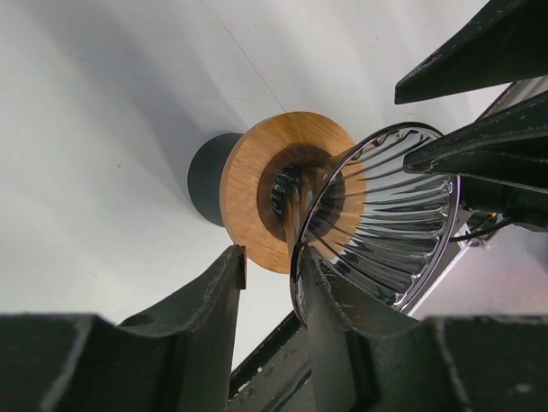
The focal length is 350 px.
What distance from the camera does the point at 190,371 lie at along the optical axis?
0.213ft

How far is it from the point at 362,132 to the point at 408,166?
9.54 inches

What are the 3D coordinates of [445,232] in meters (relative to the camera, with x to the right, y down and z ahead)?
(0.093, 0.014, 0.189)

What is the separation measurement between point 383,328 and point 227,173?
14.5cm

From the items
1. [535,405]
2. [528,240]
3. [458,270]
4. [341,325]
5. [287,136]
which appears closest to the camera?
[535,405]

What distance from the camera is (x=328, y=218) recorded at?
225 millimetres

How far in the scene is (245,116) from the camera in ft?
1.122

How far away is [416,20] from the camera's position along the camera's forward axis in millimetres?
421

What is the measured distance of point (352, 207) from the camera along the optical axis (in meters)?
0.224

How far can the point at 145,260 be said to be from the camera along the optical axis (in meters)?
0.318

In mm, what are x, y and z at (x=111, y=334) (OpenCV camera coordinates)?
(-19, 15, 40)

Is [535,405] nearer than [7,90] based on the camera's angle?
Yes

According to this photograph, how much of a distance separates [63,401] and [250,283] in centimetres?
34.4

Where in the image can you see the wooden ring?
(255, 187)

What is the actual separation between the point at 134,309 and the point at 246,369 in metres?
0.145

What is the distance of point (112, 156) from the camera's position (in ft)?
0.968

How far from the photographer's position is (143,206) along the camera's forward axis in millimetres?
311

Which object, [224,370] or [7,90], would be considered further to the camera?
[7,90]
